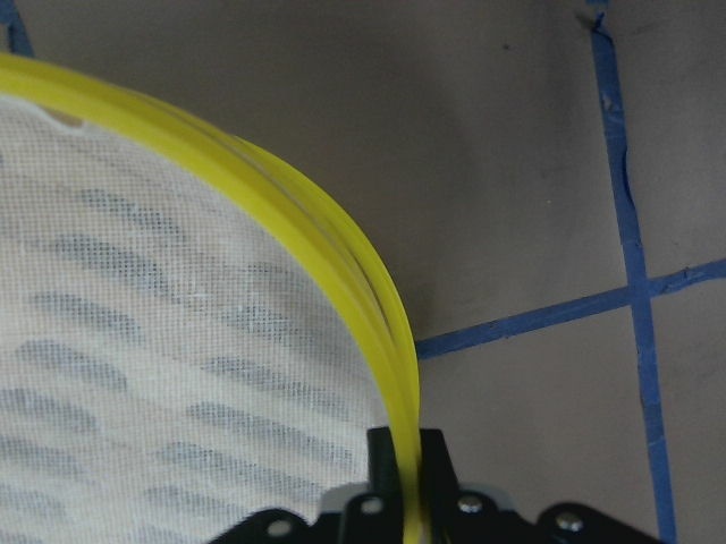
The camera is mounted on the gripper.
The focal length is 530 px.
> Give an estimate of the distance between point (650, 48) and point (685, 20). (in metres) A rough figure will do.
Roughly 0.02m.
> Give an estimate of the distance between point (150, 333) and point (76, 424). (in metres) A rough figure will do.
Roughly 0.04m.
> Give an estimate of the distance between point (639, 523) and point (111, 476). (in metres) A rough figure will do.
Roughly 0.27m.
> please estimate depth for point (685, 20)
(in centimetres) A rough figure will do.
Roughly 23cm.
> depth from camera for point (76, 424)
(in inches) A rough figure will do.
Roughly 7in.
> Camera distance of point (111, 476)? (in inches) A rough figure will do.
Roughly 7in.
